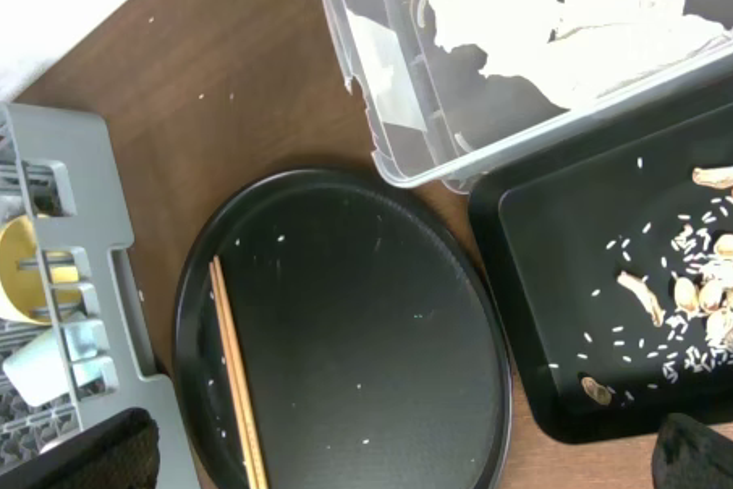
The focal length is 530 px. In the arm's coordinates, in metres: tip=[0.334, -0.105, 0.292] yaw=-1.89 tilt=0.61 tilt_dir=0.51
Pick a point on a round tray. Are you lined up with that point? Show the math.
Round tray: pixel (377, 358)
Where the gripper would land, going straight down: (604, 286)
Gap right in the image ≈ -0.181 m
Gap up in the image ≈ -0.073 m
Image right, in the arm's axes = (cos(yaw), sin(yaw)) = (cos(-1.89), sin(-1.89)) = (-0.314, -0.949)
Image up, in the arm's axes = (-sin(yaw), cos(yaw)) = (0.949, -0.314)
Move = gap right × image right + gap up × image up = -0.181 × (-0.314, -0.949) + (-0.073) × (0.949, -0.314) = (-0.012, 0.195) m
Goal = tip + move = (0.334, -0.105) + (-0.012, 0.195) = (0.322, 0.090) m
Length of the move = √((-0.012)² + 0.195²) = 0.195 m
Lined up (within 0.02 m)? 0.195 ≥ 0.02, so no
